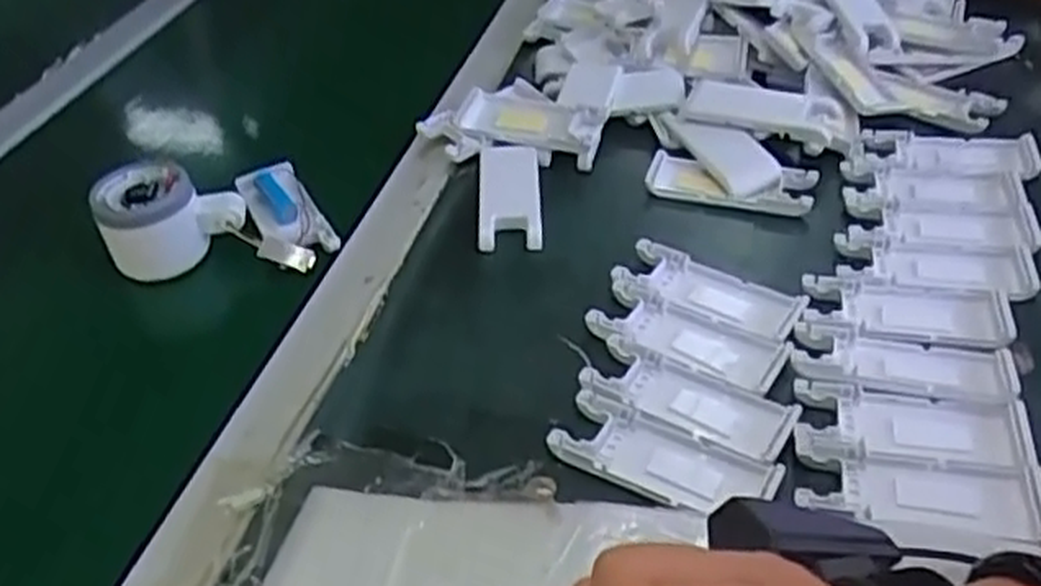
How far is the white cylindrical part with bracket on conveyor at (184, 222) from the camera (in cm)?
56.7
